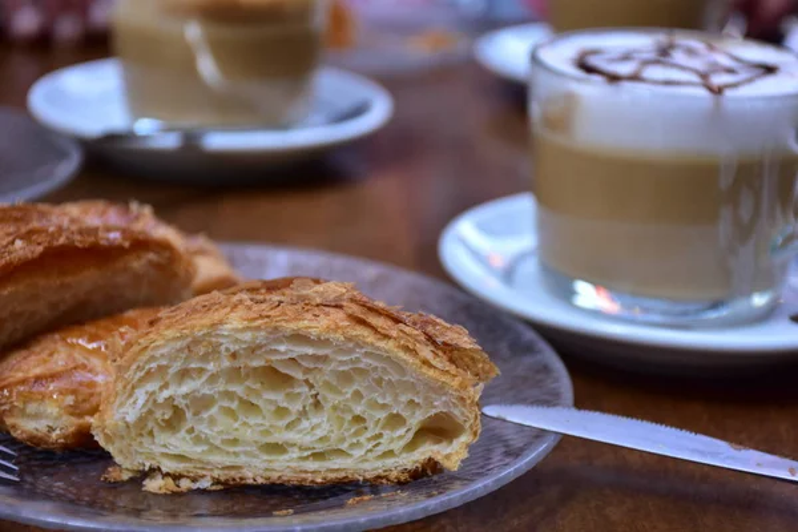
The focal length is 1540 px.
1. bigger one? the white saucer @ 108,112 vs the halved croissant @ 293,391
Larger one: the white saucer.
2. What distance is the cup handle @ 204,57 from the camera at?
The camera is 0.565 metres from the cup handle @ 204,57.
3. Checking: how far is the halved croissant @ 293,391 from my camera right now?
That's 0.363 metres.
